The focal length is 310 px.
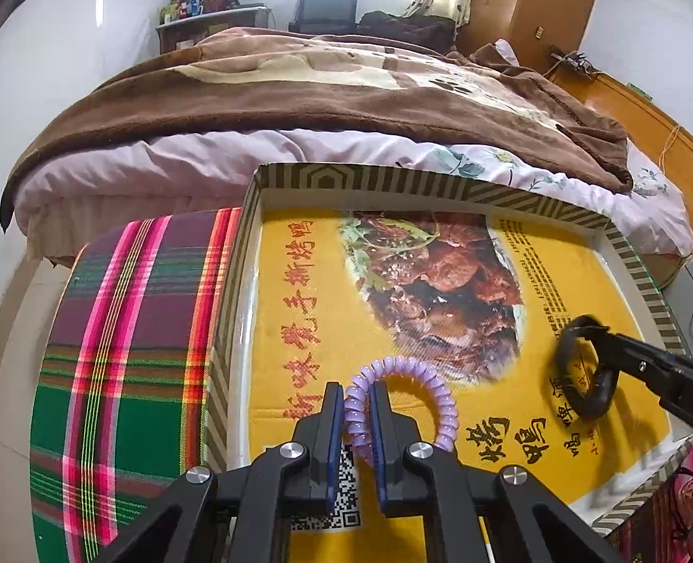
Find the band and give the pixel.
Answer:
(586, 376)

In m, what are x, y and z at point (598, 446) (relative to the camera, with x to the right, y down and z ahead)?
(0.150, 0.094, 0.114)

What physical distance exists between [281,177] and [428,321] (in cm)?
12.9

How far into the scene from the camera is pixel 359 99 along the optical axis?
50.0 centimetres

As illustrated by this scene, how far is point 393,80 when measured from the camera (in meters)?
0.647

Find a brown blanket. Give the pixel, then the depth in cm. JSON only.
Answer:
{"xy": [337, 88], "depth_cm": 54.2}

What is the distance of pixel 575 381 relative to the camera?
14.0cm

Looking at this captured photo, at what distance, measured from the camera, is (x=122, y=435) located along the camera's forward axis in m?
0.103

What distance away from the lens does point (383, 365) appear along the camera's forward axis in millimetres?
132

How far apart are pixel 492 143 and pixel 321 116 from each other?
0.998 feet

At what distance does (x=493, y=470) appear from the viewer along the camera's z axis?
0.357 ft

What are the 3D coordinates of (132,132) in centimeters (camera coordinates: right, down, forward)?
(-31.7, -23.1, 33.3)

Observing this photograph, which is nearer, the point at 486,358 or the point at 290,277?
the point at 486,358

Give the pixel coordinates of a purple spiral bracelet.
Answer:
(432, 386)

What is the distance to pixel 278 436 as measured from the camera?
11.5 centimetres

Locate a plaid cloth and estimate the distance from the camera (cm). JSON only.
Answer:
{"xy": [129, 361], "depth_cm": 12.7}

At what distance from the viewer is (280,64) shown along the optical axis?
57.8 centimetres

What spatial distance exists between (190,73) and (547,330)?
2.304ft

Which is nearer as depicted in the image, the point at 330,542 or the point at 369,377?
the point at 330,542

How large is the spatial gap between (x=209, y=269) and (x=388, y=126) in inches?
14.70

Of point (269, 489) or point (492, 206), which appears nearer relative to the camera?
point (269, 489)

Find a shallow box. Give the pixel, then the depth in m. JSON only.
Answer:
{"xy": [412, 180], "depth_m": 0.201}
